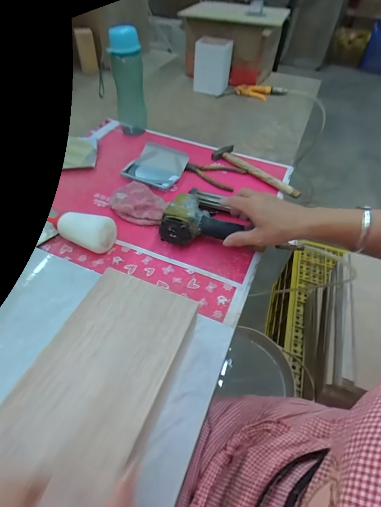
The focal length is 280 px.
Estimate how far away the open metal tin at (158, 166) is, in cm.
66.9
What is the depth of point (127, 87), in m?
0.692
